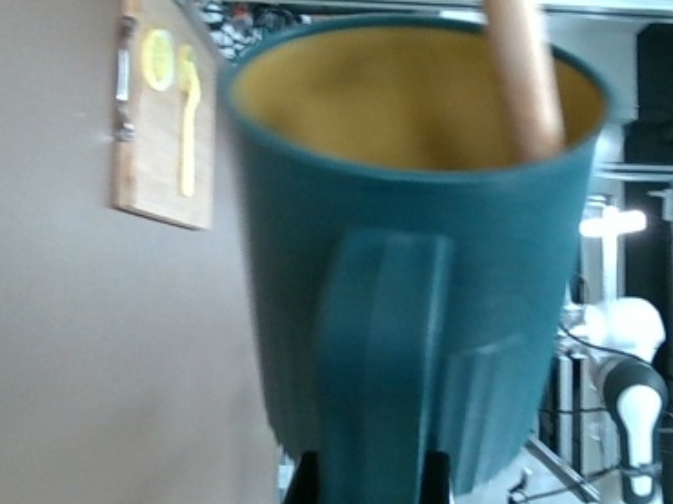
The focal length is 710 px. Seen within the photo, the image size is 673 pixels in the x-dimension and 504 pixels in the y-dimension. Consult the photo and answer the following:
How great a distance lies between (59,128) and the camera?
1.812 feet

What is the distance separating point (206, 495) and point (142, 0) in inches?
28.33

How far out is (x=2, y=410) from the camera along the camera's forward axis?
0.484 metres

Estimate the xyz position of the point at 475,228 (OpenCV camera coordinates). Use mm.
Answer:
(22, -4, 108)

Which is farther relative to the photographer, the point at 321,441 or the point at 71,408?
the point at 71,408

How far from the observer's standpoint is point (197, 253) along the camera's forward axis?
1.013 metres

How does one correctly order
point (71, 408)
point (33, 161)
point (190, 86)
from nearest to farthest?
point (33, 161), point (71, 408), point (190, 86)

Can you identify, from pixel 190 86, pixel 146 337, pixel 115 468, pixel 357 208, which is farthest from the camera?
pixel 190 86

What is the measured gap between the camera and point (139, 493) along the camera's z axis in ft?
2.523

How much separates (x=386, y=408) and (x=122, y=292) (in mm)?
634

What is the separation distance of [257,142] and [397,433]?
0.051 m

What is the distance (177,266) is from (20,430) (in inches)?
16.02

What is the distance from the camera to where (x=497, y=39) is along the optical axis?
0.368ft

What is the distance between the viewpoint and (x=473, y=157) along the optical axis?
5.88 inches

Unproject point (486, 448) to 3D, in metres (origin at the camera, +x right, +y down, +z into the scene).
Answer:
(0.031, 0.040, 0.142)

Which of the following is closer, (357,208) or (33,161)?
(357,208)

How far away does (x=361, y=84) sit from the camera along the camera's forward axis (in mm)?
152

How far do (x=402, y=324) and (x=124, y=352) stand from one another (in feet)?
2.152

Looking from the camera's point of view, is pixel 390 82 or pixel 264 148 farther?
pixel 390 82

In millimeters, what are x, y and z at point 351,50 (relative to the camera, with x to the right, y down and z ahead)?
(3, -43, 149)

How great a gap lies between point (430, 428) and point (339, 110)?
6.9 cm

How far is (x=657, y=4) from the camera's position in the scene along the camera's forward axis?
2.681 ft

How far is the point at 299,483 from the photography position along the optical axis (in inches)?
5.89
